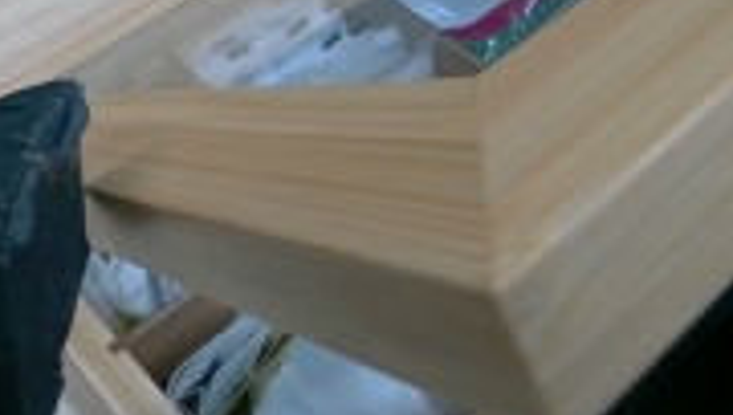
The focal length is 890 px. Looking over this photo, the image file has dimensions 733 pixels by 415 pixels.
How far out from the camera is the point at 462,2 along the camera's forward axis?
30.0 cm

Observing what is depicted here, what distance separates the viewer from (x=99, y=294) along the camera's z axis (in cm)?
23.7

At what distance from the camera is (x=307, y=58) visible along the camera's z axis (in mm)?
287

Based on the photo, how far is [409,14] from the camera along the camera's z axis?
0.287m

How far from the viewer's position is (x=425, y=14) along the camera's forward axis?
29.1cm

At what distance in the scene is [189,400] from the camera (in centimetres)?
21.3

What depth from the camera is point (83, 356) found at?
0.678 feet

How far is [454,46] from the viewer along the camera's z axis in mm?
285

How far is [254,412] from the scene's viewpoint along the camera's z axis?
0.224m
